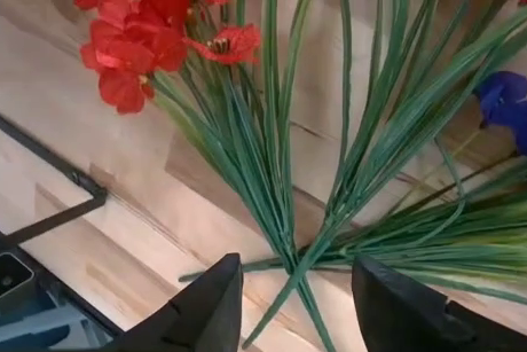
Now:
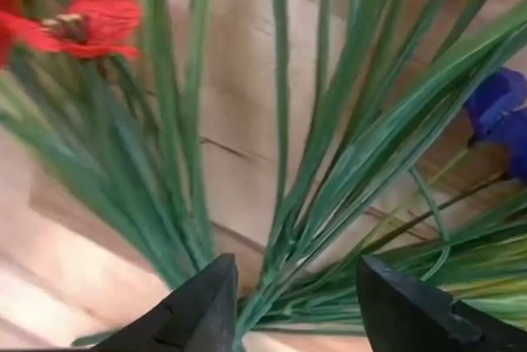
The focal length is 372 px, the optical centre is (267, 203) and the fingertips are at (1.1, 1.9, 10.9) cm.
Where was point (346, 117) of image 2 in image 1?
[390, 108]
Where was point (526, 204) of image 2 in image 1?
[522, 173]
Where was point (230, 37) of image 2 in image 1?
[315, 52]
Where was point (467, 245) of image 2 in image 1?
[478, 205]
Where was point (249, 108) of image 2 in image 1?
[324, 101]
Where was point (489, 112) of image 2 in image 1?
[486, 102]
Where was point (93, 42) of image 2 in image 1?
[231, 55]
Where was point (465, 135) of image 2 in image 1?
[478, 120]
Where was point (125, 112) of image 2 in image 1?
[242, 101]
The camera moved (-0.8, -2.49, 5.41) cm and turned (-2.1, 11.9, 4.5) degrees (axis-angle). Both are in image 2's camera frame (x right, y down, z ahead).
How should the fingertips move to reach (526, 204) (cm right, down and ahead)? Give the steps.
Match in image 1: (522, 173)
Lens distortion: small
Corrected for the turn = (522, 173) rotated by (2.1, -11.9, -4.5) degrees = (419, 148)
Parallax in x = 419 - 526 = -107 px
Pixels from centre = 419 - 267 = 152 px
Depth = (focal length * move right - pixels from centre * move ahead) / parallax = (372 * (-0.8) - 152 * 5.41) / (-107) = (-297.6 - 822.32) / (-107) = -1119.92 / (-107) = 10.5 cm
Right of the camera = (x - centre x) * depth / focal length = (526 - 267) * 10.5 / 372 = 7.3 cm
Down from the camera = (y - centre y) * depth / focal length = (204 - 203) * 10.5 / 372 = 0.0 cm
From the fingertips = (right, down, depth) - fingertips = (7.3, 0.0, 10.5) - (1.1, 1.9, 10.9) = (6.2, -1.9, -0.4) cm
Would the fingertips close on that exact spot? no
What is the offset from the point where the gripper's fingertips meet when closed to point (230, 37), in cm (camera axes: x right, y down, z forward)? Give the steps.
Match in image 1: (315, 52)
Lens distortion: small
Corrected for the turn = (315, 52) rotated by (2.1, -11.9, -4.5) degrees = (225, 36)
Parallax in x = 225 - 230 = -5 px, too small to triangulate
Depth: about 12.1 cm
Right of the camera = (x - centre x) * depth / focal length = (230 - 267) * 12.1 / 372 = -1.2 cm
Down from the camera = (y - centre y) * depth / focal length = (37 - 203) * 12.1 / 372 = -5.4 cm
From the fingertips = (right, down, depth) - fingertips = (-1.2, -5.4, 12.1) - (1.1, 1.9, 10.9) = (-2.3, -7.3, 1.2) cm
Would the fingertips close on that exact spot? no
